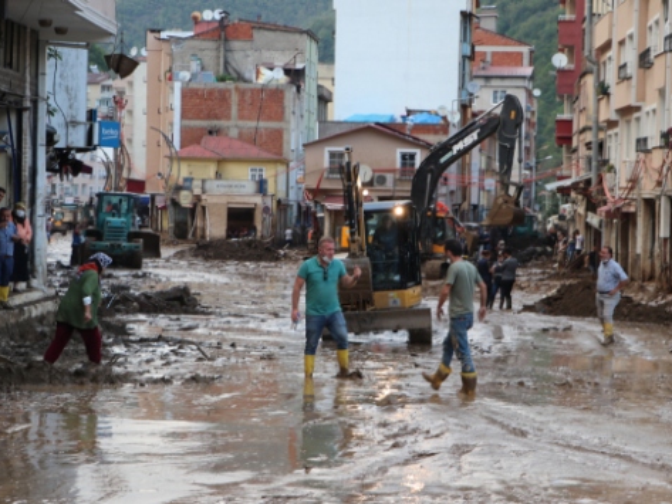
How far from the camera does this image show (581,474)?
31.6ft

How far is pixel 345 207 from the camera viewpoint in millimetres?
21568

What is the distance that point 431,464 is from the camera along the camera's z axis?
9943 millimetres

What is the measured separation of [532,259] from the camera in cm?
5997

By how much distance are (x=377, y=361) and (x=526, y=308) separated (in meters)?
13.0

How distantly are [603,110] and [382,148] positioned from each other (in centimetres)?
2453

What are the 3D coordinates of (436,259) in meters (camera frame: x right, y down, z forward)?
(3.21, 0.23, 43.47)

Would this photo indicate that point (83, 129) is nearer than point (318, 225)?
Yes

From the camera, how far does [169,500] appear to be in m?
8.51

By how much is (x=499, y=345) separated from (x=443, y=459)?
11.2 meters

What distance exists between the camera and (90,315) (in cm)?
1443

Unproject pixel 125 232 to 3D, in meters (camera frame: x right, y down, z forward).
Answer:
(-7.45, -0.70, 48.13)

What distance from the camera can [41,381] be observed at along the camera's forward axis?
13825 millimetres

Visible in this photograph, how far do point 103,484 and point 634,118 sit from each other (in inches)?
1365

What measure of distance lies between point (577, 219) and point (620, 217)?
23.7 metres

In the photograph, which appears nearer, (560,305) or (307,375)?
(307,375)

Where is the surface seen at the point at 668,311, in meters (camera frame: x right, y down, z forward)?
(6.63, 1.19, 27.29)

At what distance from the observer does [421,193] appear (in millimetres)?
26564

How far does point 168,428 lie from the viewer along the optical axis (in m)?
11.3

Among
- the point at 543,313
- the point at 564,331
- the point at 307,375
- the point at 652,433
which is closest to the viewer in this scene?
the point at 652,433

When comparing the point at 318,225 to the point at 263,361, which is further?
the point at 318,225

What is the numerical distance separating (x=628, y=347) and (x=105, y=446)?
1265 cm

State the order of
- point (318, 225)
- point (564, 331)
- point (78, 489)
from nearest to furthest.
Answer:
point (78, 489), point (564, 331), point (318, 225)
